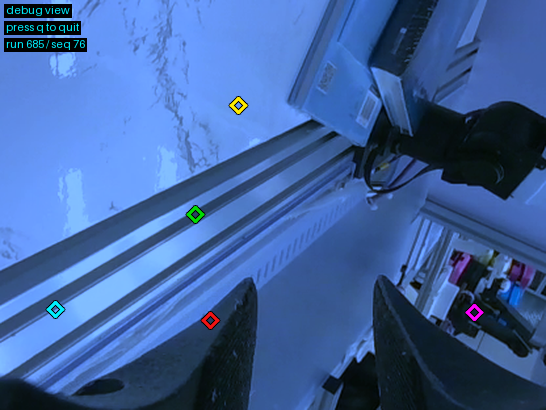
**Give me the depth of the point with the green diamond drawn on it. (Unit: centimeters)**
approximately 30.6 cm

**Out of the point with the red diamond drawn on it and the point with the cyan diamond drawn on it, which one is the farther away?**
the point with the cyan diamond drawn on it

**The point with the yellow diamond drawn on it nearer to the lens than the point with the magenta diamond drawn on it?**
yes

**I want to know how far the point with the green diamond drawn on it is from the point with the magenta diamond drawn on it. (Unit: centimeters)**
approximately 138.1 cm

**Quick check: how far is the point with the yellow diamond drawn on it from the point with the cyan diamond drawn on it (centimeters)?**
approximately 14.1 cm

